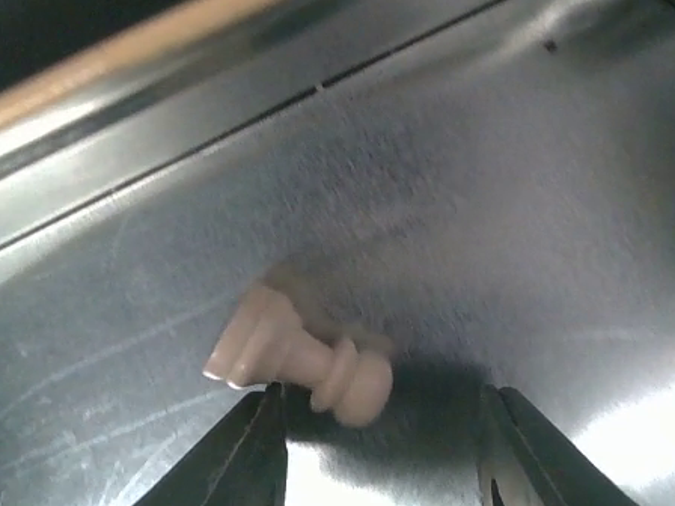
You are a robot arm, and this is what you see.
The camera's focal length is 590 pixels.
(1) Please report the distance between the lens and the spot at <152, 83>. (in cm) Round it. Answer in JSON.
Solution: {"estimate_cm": 5}
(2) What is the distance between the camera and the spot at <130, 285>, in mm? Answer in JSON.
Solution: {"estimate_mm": 102}
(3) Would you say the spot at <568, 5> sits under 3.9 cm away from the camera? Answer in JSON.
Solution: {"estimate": false}
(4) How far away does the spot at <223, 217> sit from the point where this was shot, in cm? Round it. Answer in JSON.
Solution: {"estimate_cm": 10}
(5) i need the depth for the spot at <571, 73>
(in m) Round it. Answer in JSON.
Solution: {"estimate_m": 0.09}
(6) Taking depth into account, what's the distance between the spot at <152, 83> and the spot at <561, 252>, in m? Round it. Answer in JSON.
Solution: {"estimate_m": 0.07}
